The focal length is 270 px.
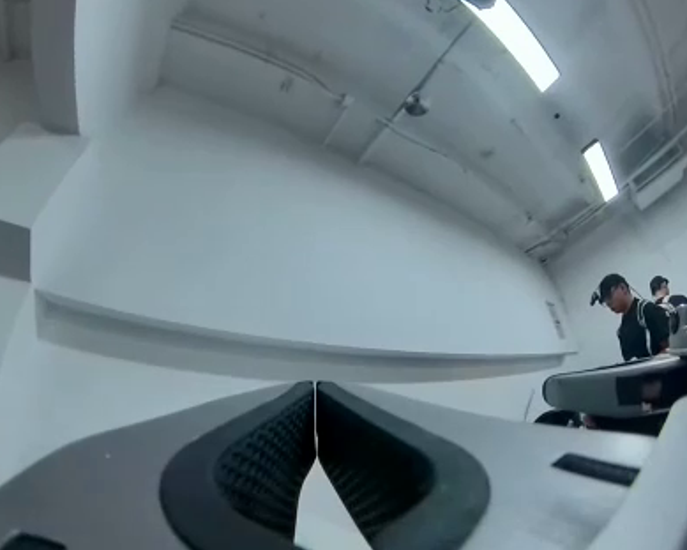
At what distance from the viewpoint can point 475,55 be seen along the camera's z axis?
1638 mm

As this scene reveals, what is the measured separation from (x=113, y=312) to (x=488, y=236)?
11.870 ft

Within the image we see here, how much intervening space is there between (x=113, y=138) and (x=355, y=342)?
1711mm

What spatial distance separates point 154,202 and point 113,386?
829mm

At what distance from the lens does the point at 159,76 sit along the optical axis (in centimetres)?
135.0

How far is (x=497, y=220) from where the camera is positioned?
10.399 feet

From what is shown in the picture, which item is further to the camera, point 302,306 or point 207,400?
point 302,306

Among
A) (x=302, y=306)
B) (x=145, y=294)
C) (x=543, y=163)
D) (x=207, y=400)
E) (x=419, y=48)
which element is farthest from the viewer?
(x=543, y=163)

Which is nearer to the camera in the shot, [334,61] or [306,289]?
[306,289]

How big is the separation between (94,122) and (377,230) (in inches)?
71.48

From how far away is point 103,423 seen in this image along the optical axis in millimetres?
702

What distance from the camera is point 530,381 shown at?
247.3cm

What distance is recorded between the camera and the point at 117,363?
0.825 metres

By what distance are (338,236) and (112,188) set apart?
1.262 meters

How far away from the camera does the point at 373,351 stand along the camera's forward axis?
1.419m

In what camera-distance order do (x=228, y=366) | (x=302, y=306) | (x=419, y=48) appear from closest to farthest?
(x=228, y=366)
(x=302, y=306)
(x=419, y=48)

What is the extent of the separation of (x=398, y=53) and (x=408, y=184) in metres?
1.220

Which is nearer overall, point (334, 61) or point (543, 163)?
point (334, 61)

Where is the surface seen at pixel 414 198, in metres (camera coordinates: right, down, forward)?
(0.687, -0.721, 2.477)

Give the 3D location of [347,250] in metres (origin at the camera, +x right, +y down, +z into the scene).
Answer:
(0.023, -0.149, 1.612)

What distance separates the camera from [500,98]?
1980 millimetres

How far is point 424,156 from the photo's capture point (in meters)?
2.280

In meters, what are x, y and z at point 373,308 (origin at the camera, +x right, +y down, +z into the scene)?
(0.169, 0.190, 1.503)
